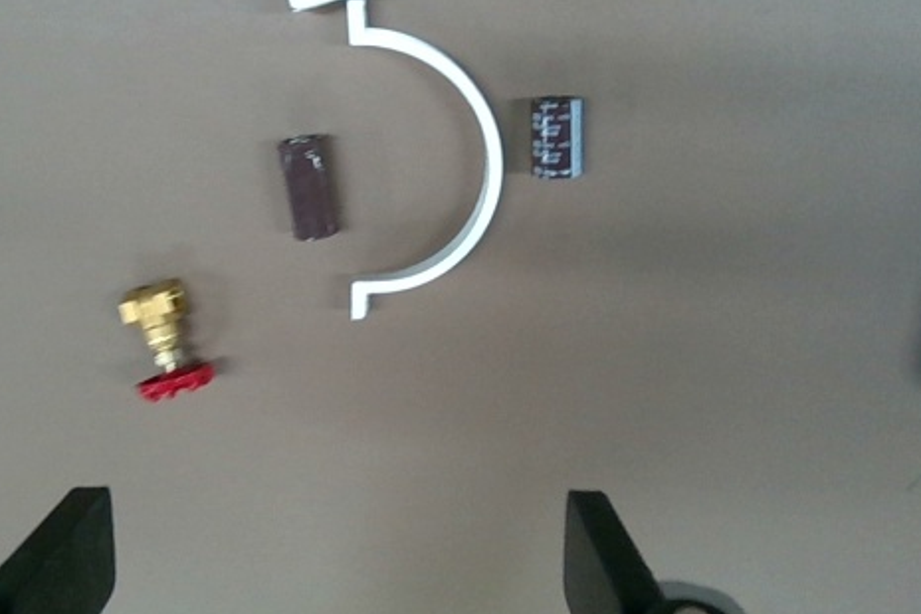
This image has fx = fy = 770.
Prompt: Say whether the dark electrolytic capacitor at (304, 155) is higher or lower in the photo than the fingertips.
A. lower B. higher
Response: B. higher

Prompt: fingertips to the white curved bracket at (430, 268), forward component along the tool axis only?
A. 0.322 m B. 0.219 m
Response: A. 0.322 m

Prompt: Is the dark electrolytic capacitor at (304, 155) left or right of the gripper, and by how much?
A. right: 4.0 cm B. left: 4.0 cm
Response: B. left: 4.0 cm

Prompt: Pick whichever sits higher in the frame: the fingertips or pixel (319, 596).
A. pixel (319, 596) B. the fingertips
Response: B. the fingertips

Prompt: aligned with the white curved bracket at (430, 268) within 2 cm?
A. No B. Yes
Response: A. No

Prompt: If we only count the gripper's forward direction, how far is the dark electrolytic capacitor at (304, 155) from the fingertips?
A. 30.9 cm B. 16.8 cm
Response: A. 30.9 cm

